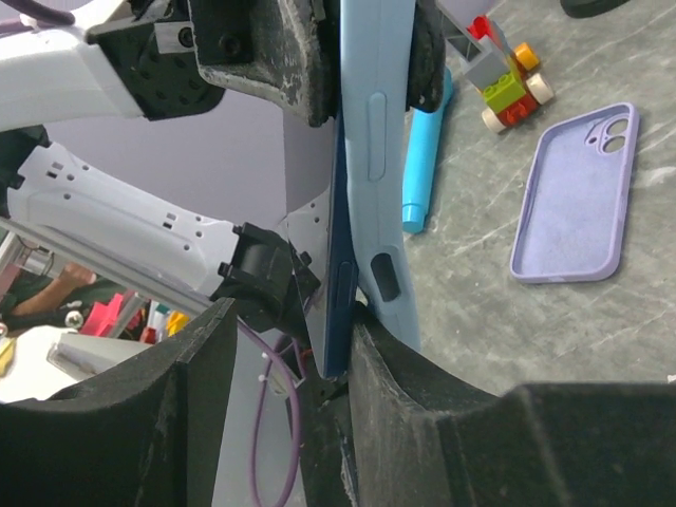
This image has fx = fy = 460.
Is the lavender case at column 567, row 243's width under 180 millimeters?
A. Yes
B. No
A.
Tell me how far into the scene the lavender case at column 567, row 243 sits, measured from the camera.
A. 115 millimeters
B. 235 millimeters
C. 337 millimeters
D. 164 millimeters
C.
